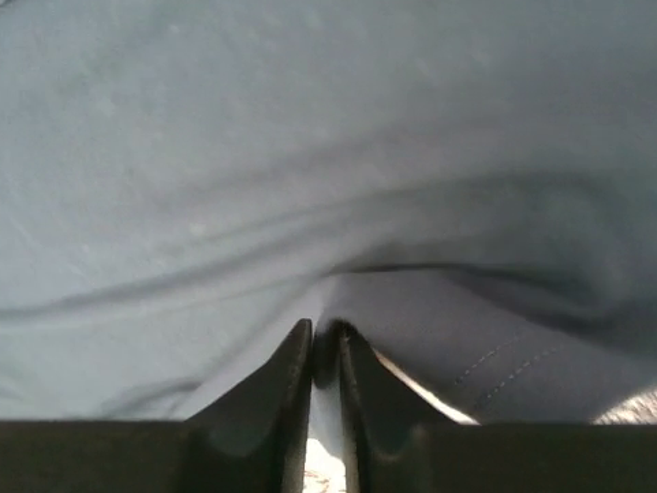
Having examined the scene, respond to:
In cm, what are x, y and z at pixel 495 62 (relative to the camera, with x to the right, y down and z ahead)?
(3.9, -4.3, 12.5)

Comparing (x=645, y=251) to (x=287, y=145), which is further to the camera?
(x=287, y=145)

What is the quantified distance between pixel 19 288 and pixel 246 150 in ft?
0.70

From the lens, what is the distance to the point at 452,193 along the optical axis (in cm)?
14.7

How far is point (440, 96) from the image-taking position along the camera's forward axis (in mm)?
135

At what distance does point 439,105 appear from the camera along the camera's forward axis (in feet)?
0.45

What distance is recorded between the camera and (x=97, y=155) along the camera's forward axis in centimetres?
21.1

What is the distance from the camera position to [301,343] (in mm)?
124

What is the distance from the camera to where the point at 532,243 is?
14.3cm

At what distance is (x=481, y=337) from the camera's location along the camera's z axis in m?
0.15

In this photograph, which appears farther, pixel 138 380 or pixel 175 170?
pixel 138 380

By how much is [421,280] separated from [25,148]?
0.597 ft

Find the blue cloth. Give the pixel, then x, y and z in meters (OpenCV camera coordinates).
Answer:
(302, 133), at (-0.008, -0.034, 0.160)

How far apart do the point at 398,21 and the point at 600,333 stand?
9.8 centimetres

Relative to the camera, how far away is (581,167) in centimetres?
12.7

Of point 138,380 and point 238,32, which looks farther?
point 138,380

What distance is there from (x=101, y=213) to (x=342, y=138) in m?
0.13

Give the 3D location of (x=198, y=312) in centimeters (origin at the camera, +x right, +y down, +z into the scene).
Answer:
(-5.6, 2.9, 23.2)
